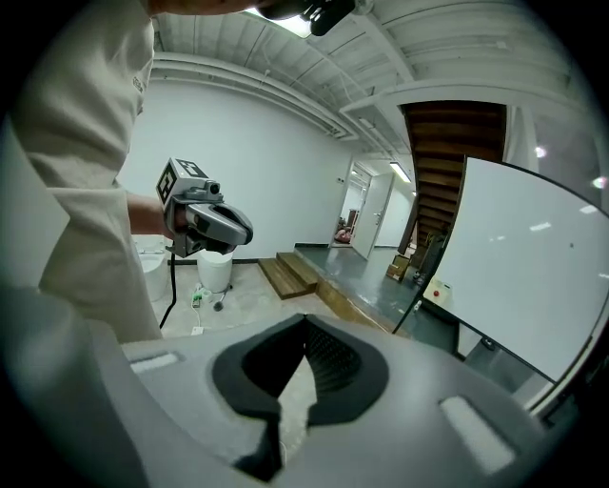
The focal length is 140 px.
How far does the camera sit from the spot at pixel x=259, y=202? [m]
Depth: 2.019 meters.
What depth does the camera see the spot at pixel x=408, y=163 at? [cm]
Depth: 283.6 centimeters.
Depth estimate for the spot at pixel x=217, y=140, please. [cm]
142.2 centimeters.
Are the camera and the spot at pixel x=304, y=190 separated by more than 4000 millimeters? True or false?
False
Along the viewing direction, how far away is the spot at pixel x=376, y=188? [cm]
300.9 centimeters from the camera.
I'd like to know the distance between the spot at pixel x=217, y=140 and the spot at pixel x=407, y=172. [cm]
438.8 centimeters
